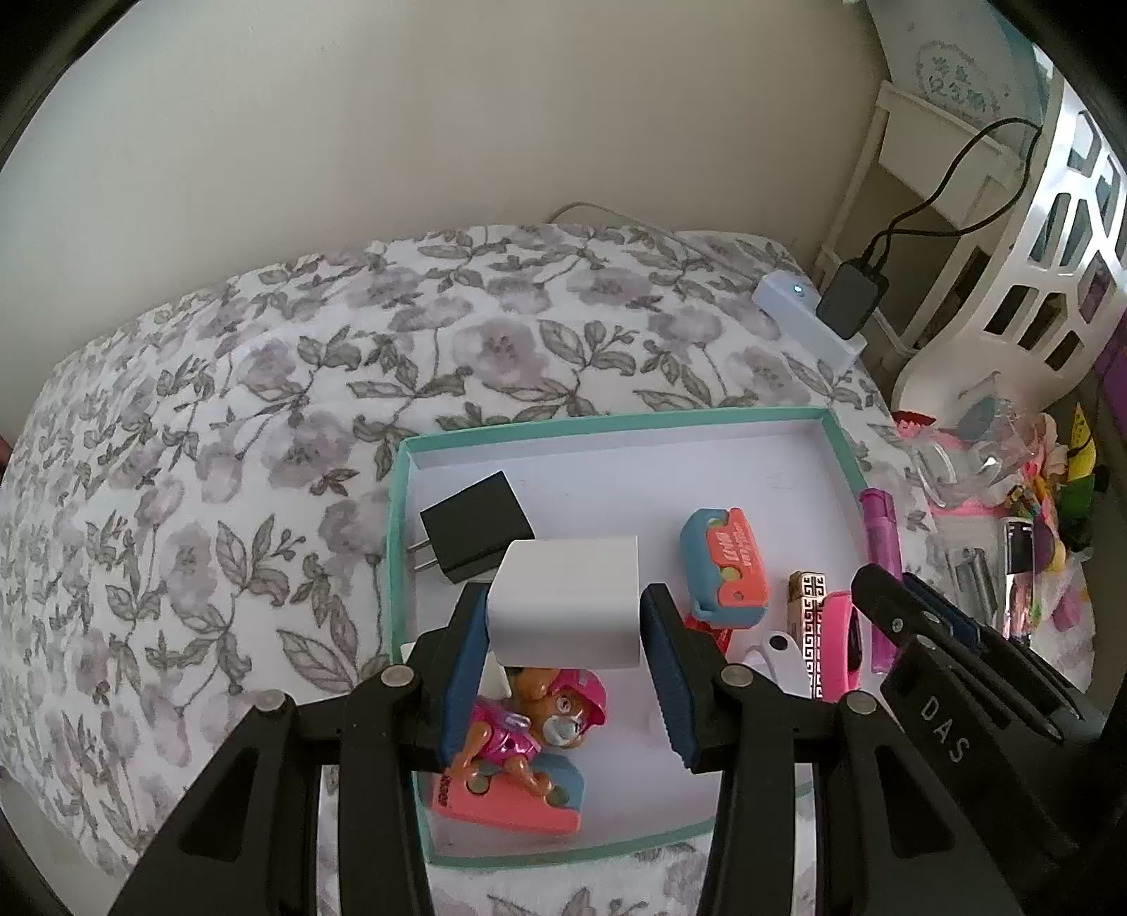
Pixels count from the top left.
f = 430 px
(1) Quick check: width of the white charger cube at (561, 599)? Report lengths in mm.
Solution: ~38 mm
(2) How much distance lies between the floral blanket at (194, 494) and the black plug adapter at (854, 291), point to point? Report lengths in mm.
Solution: ~561 mm
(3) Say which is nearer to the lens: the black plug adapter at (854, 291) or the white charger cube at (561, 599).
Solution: the white charger cube
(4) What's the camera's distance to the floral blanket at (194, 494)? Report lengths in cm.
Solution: ~25.0 cm
